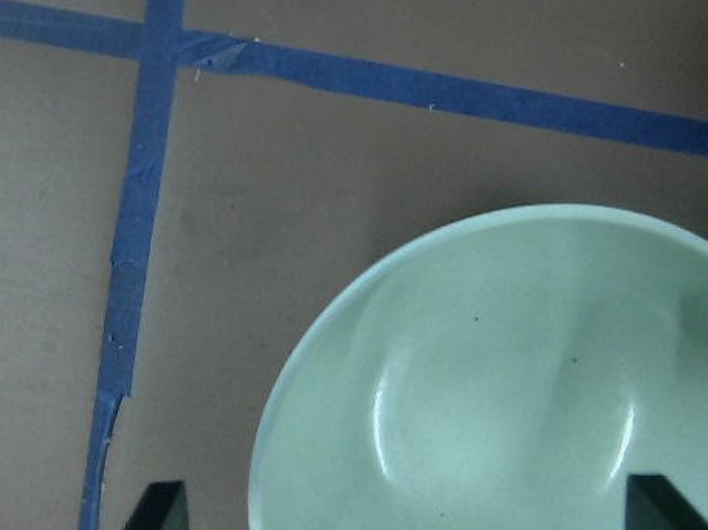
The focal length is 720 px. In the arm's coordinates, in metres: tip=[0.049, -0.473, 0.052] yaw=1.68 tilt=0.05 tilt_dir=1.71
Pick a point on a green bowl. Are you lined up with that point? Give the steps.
Green bowl: at (463, 412)
Where the gripper would land: (379, 411)
Offset right in the image ≈ 0.026 m
Offset up in the image ≈ -0.003 m
Image right, in the arm's axes = (cos(yaw), sin(yaw)) = (cos(1.68), sin(1.68)) = (-0.109, 0.994)
Image up, in the arm's axes = (-sin(yaw), cos(yaw)) = (-0.994, -0.109)
Move = offset right × image right + offset up × image up = 0.026 × (-0.109, 0.994) + (-0.003) × (-0.994, -0.109) = (0.000, 0.026) m
Goal = tip + move = (0.049, -0.473) + (0.000, 0.026) = (0.049, -0.447) m
Distance to move = √(0.000² + 0.026²) = 0.026 m
Lined up (within 0.02 m)? 0.026 ≥ 0.02, so no
